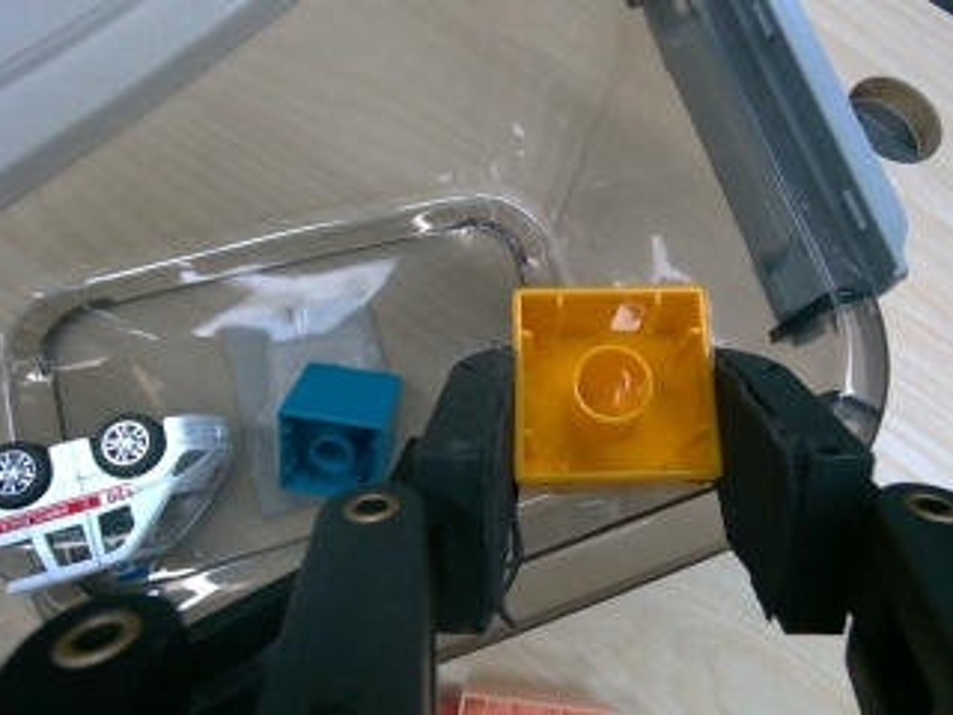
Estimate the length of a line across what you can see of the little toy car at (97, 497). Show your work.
Real size ≈ 3.5 cm
Opposite edges: (83, 440), (115, 567)
Size in the image = sqrt((115 - 83)^2 + (567 - 440)^2) = 131 px
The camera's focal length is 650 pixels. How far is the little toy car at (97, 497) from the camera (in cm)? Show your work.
Distance from the camera = focal length * real size / size in the image = 650 * 3.5 / 131 = 17.4 cm
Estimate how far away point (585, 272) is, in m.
0.246
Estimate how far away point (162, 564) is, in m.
0.205
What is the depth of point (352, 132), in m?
0.264
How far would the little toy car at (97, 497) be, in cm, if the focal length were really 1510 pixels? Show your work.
Distance from the camera = focal length * real size / size in the image = 1510 * 3.5 / 131 = 40.3 cm
